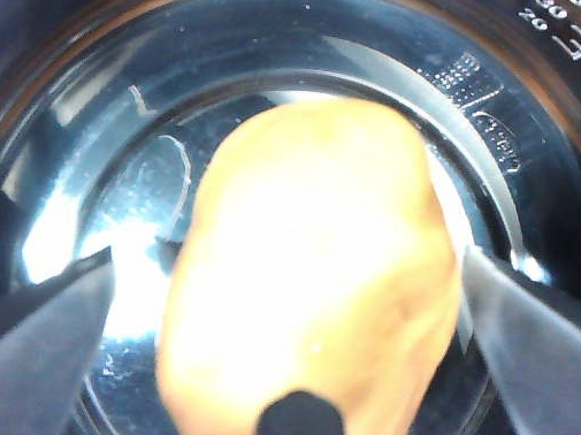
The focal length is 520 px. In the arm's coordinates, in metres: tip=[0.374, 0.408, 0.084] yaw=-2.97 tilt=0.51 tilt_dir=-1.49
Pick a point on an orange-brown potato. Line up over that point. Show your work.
Orange-brown potato: at (312, 264)
Spot straight below the gripper: (291, 257)
Gap right in the image ≈ 0.001 m
Gap up in the image ≈ 0.002 m
Image right, in the arm's axes = (cos(yaw), sin(yaw)) = (cos(-2.97), sin(-2.97)) = (-0.985, -0.171)
Image up, in the arm's axes = (-sin(yaw), cos(yaw)) = (0.171, -0.985)
Move = gap right * image right + gap up * image up = 0.001 * (-0.985, -0.171) + 0.002 * (0.171, -0.985) = (-0.001, -0.002) m
Target = tip + move = (0.374, 0.408) + (-0.001, -0.002) = (0.373, 0.406) m
Distance to move = sqrt((-0.001)^2 + (-0.002)^2) = 0.002 m
Lined up already (within 0.02 m)? 0.002 < 0.02, so yes
